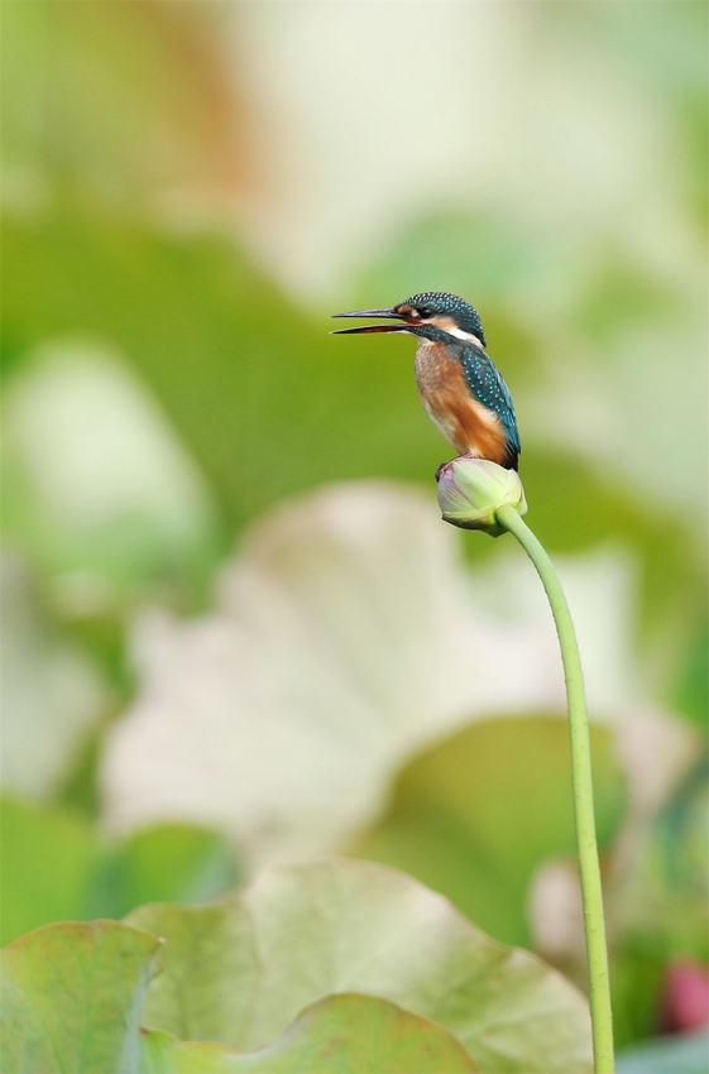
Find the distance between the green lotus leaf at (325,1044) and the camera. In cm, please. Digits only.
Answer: 92.4
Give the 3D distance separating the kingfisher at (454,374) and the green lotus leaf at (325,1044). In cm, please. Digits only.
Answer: 35.0
